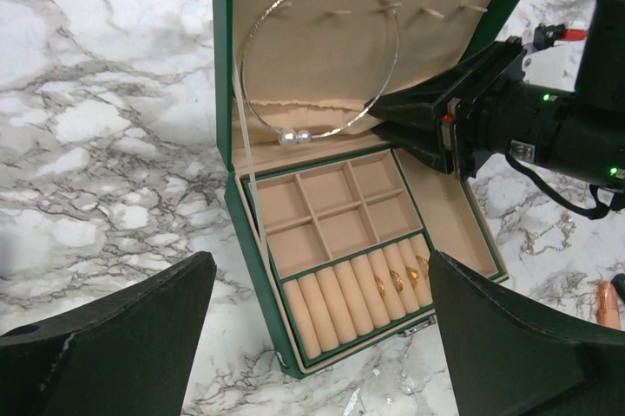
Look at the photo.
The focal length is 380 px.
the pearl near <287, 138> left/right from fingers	Left by 3.1 cm.
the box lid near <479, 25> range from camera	30.6 cm.
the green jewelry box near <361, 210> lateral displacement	Right by 2.9 cm.
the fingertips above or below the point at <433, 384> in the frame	Above.
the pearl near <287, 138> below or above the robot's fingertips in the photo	Above.
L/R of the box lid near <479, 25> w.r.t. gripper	Right.
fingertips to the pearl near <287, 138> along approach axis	15.1 cm.
